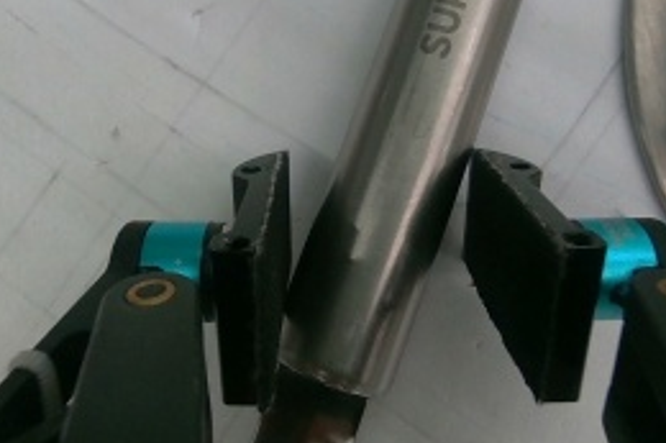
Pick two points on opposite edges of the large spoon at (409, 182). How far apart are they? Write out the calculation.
Real span ≈ 2.1 cm
Edge pixels: (339, 158), (455, 198)
Apparent span = √((455 - 339)² + (198 - 158)²) = 123 px
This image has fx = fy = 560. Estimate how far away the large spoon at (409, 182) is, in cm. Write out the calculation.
Depth = focal length · real span / apparent span = 560 · 2.1 / 123 = 9.6 cm
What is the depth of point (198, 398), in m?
0.047
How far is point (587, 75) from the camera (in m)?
0.110
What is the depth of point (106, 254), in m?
0.113
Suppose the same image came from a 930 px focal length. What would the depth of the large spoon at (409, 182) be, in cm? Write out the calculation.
Depth = focal length · real span / apparent span = 930 · 2.1 / 123 = 15.9 cm
